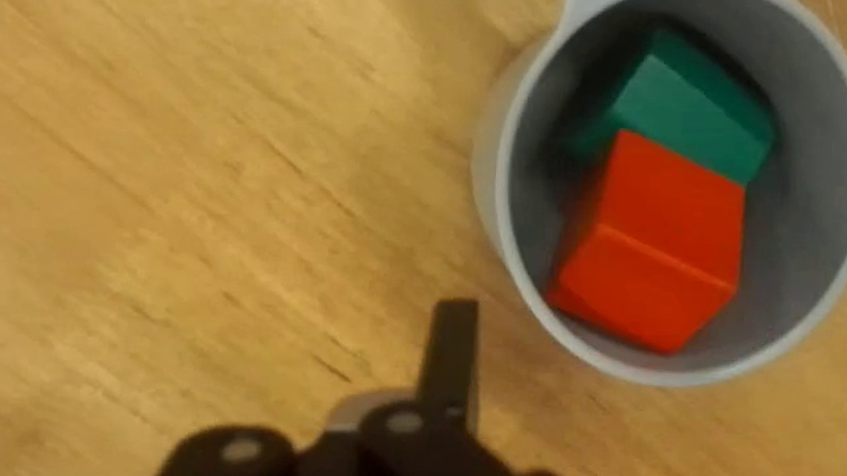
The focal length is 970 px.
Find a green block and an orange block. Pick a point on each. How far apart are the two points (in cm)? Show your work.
Green block: pixel (674, 100), depth ~ 21.7 cm
Orange block: pixel (651, 245), depth ~ 19.7 cm
Difference across the image ~ 3.3 cm
Depth difference = 21.7 - 19.7 = 2.0 cm
Straight-line distance = sqrt(difference across the image**2 + depth difference**2) = sqrt(3.3**2 + 2.0**2) = 3.9 cm
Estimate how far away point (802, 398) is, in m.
0.284
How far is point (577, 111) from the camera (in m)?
0.238
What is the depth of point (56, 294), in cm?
22.9
